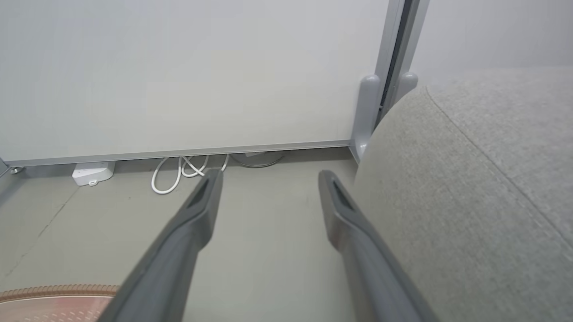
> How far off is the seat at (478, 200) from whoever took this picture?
0.154 meters
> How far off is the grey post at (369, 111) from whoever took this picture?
0.562 meters
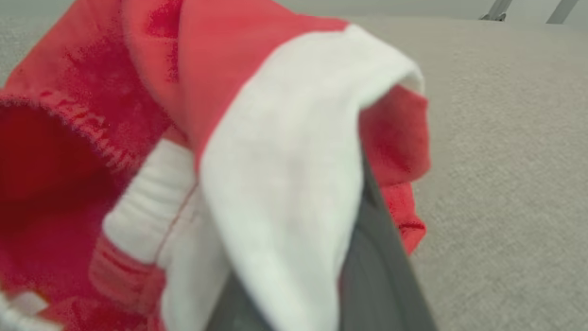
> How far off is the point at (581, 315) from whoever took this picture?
0.202 meters
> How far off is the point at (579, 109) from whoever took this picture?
0.381 meters
